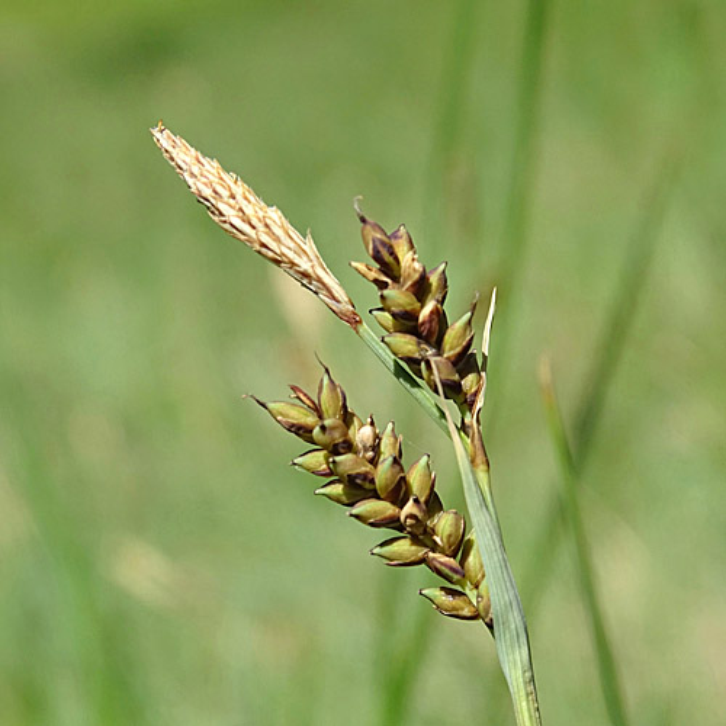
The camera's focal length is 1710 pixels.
Question: Do you know how wide the carex panicea flower spike at (386,494) is? Answer in mm.
Answer: 6

Question: how long the carex panicea flower spike at (386,494) is? Answer in mm.
Answer: 22

Question: How much jaw opening does the tan spikelet at (254,222) require? Answer in mm.
Answer: 3

